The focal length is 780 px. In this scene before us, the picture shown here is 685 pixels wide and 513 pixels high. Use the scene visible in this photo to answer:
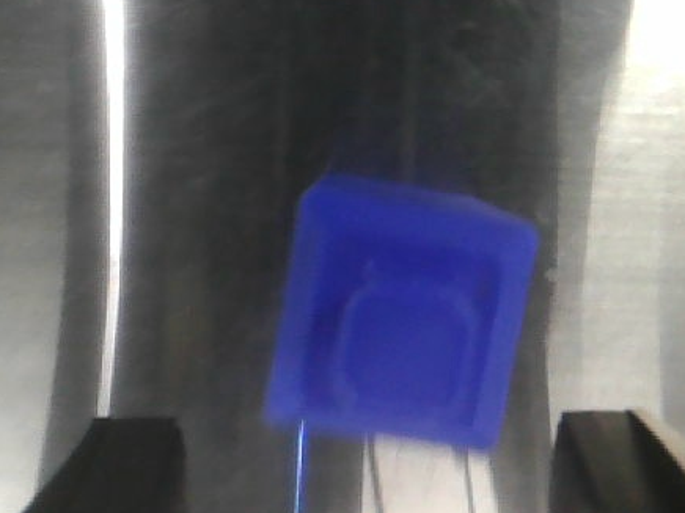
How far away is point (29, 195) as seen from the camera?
0.212 metres

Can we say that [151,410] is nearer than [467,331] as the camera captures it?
No

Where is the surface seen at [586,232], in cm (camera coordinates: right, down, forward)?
(6.7, -0.7, 21.1)

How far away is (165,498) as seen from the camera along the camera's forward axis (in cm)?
9.5

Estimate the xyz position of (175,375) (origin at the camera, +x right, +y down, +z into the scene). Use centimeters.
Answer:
(-4.6, 3.3, 21.8)

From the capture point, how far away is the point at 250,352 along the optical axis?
217 mm

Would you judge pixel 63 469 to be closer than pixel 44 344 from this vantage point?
Yes

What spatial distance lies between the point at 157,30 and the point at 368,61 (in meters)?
0.056

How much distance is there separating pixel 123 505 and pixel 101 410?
0.136 m

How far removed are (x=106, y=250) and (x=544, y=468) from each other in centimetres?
13.7

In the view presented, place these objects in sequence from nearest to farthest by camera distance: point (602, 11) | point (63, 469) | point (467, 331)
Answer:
point (63, 469) < point (467, 331) < point (602, 11)

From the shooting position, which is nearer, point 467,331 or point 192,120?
point 467,331

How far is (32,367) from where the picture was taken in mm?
218

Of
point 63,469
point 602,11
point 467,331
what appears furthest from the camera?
point 602,11

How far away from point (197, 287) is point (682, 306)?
13.5 centimetres

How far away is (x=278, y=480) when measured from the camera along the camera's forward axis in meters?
0.222

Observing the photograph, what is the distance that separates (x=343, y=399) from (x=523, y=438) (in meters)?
0.081

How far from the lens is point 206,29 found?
206mm

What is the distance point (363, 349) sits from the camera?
158 millimetres

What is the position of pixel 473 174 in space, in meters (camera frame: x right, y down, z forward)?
(0.036, -0.022, 0.209)

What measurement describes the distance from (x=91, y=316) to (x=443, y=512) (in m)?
0.113

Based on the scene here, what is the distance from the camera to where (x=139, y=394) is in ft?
0.717

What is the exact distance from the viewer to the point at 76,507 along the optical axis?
0.090 m
